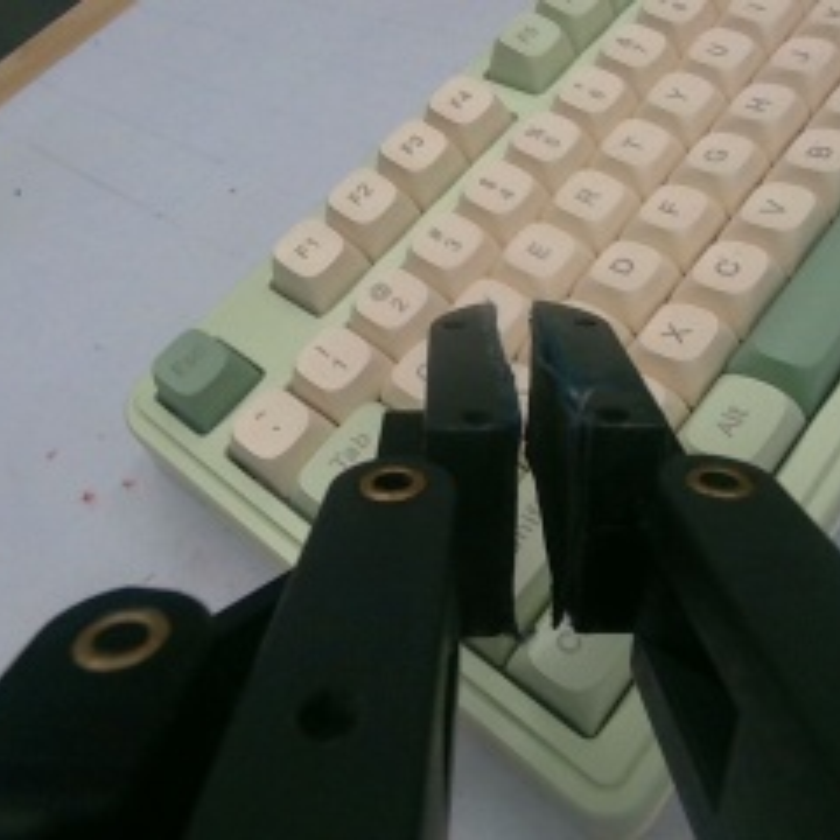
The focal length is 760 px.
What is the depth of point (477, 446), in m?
0.083
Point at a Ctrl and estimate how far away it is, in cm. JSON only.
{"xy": [208, 376], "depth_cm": 16.4}
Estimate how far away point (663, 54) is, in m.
0.191
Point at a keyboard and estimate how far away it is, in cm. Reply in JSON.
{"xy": [747, 173], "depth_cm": 16.8}
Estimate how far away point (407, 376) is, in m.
0.157
